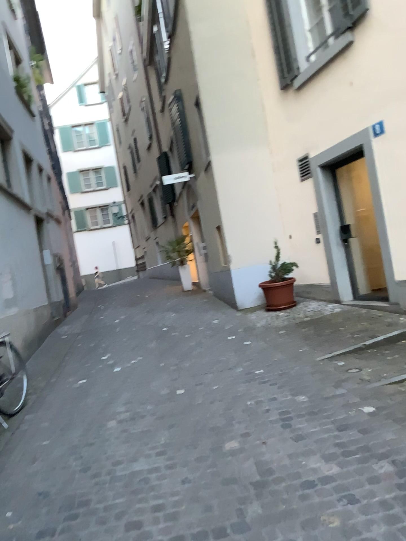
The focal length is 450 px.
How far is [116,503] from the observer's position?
246 cm

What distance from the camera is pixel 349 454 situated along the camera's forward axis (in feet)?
8.59

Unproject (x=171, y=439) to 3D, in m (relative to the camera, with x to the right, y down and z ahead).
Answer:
(-0.21, 1.22, 3.13)

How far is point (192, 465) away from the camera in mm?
2756

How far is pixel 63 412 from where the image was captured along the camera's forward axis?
3.94 metres

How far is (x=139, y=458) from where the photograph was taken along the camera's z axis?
2924 millimetres

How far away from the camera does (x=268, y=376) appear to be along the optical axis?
13.6 feet

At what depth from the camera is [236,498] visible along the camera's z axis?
2.36 metres

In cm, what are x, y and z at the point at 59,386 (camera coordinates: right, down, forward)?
(-148, 127, 467)

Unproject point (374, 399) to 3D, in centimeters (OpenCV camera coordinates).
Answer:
(127, 100, 333)

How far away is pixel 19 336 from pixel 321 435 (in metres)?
3.51

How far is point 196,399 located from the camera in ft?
12.6

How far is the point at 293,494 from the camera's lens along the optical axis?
7.59ft

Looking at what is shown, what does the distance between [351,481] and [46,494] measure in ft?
5.67
